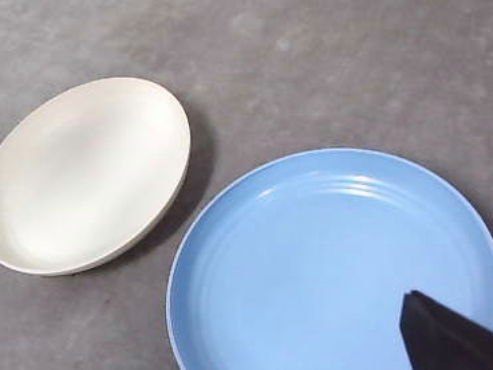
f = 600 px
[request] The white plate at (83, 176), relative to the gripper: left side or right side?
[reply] From what I can see, left.
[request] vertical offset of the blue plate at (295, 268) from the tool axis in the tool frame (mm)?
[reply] You'd move 133mm down.
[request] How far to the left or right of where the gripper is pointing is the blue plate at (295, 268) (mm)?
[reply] 75mm to the right, approximately.
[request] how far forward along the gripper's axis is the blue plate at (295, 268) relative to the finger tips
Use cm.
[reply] Something like 24.0cm.
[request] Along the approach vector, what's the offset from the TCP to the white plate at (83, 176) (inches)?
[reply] Around 15.2in forward.
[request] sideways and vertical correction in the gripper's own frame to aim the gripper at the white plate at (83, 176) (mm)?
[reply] Move 84mm to the left and 127mm down.
